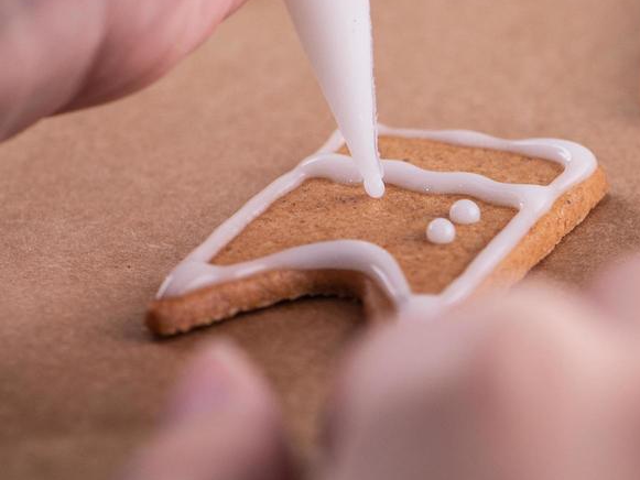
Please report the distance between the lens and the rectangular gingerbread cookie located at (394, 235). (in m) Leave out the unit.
0.332
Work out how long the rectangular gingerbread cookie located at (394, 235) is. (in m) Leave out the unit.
0.065
